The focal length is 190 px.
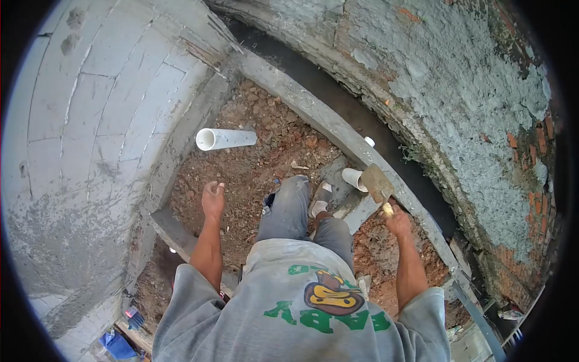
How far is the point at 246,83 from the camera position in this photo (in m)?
1.07

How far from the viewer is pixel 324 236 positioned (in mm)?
651

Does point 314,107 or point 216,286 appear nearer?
point 216,286

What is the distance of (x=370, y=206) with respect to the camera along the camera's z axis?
1.00m

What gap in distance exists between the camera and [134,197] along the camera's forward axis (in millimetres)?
1091

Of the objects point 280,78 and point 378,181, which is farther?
point 280,78

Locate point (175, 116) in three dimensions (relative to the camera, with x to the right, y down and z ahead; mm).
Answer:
(-684, -375, 976)

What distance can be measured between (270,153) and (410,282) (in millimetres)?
1094

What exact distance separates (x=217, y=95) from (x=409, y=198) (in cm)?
132.5

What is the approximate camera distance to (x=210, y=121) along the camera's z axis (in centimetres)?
113.6

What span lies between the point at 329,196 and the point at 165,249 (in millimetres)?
2008

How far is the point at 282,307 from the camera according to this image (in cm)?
20.6

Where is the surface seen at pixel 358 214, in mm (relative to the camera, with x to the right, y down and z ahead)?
(433, 220, 1010)

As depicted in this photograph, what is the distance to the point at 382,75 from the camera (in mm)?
896

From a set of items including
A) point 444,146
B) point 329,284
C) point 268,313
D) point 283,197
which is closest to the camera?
point 268,313

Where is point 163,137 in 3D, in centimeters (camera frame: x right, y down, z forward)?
(-78.5, -25.5, 99.7)

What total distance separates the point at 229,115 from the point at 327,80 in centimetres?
85.4

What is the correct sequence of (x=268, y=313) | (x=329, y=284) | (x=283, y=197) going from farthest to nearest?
(x=283, y=197) → (x=329, y=284) → (x=268, y=313)

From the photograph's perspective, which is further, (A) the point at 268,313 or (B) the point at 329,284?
(B) the point at 329,284

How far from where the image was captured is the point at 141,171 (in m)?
1.02

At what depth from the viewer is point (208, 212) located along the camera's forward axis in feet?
1.59

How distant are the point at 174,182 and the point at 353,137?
4.271ft

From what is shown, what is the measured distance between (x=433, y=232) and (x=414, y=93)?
0.92 metres
